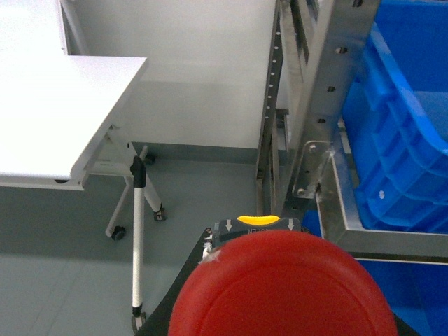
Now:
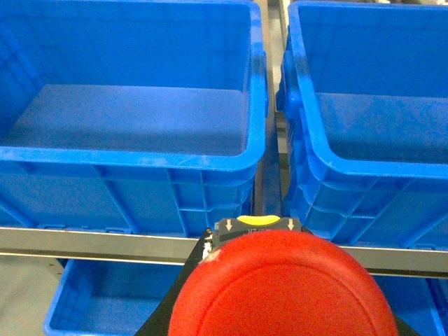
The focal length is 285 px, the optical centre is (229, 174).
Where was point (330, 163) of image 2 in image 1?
[445, 150]
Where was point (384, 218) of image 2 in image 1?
out of view
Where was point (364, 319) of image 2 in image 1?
on the gripper
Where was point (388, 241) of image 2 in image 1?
out of view
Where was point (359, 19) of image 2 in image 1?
[422, 20]
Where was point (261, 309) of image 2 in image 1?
moved
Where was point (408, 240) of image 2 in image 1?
out of view
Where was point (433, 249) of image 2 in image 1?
out of view
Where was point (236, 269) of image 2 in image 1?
moved
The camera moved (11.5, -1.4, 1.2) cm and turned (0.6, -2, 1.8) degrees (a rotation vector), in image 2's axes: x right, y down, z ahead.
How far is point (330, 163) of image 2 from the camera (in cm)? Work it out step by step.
Match in image 1: (445, 150)
Lens distortion: small
With the camera's turn undone = (445, 150) rotated by (-0.6, 2, -1.8) degrees = (460, 145)
Disparity in x = 460 - 330 = 130 px
Pixels from centre = 460 - 229 = 231 px
Depth = (focal length · move right - pixels from centre · move ahead) / disparity = (285 · 11.5 - 231 · 1.2) / 130 = (3277.5 - 277.2) / 130 = 3000.3 / 130 = 23.1 cm
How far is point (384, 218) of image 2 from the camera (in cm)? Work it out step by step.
Match in image 1: out of view, so can't triangulate
Estimated depth ≈ 28.6 cm
